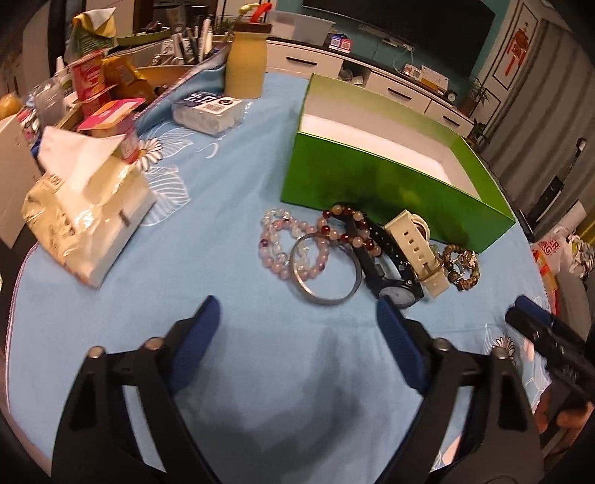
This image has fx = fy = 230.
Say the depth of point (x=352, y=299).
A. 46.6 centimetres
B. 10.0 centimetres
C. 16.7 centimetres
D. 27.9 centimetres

C. 16.7 centimetres

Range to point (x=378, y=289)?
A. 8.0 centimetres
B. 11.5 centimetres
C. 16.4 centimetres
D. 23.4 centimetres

C. 16.4 centimetres

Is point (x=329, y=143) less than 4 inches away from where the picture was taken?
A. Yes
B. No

B. No

